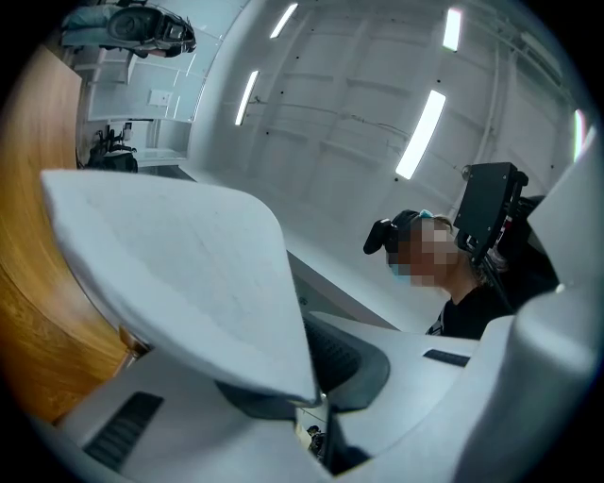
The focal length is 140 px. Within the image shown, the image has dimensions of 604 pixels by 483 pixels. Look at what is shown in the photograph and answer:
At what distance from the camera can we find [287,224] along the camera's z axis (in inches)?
81.10

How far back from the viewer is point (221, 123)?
2.746m

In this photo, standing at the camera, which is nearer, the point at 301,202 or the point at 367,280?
the point at 367,280

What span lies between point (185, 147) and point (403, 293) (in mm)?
5674

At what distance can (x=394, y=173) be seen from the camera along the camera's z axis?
1873mm

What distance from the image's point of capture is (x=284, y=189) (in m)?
2.989

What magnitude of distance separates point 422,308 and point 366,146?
2.586 m

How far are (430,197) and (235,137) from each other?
4.334m

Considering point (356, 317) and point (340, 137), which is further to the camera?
point (340, 137)

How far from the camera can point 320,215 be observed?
269.7 centimetres

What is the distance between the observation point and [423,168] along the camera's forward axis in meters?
1.611

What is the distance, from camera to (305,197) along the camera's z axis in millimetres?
2810

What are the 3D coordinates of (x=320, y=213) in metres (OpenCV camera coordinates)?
(0.364, -0.535, 2.719)

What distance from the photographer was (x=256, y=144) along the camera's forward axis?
2913mm

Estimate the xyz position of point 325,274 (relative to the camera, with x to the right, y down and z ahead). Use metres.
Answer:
(0.246, 0.346, 1.460)

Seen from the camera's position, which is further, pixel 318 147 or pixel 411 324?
pixel 318 147

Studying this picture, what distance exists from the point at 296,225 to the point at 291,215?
1.068ft
